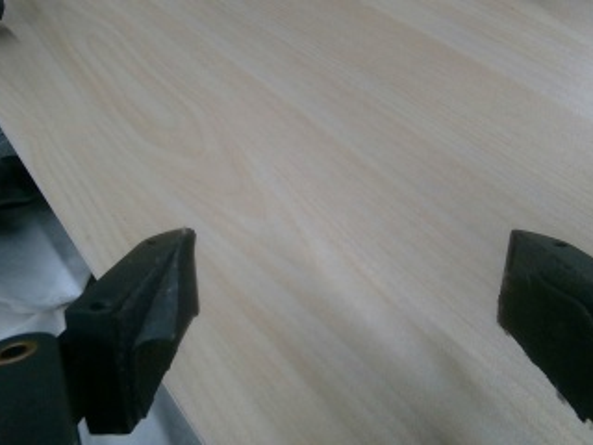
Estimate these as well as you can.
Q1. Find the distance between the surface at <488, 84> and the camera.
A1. About 183 mm

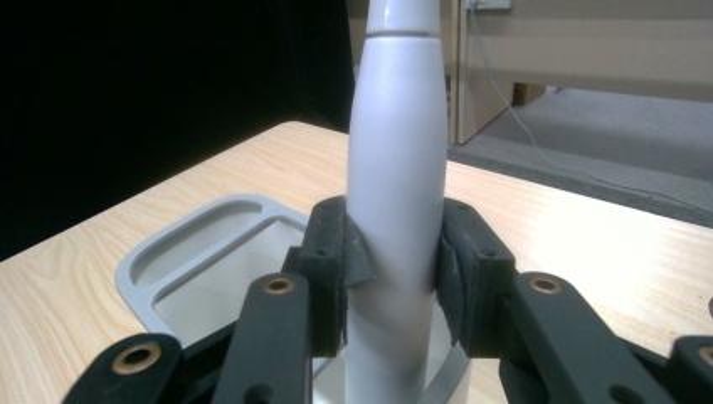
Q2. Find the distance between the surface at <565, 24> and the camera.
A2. About 1211 mm

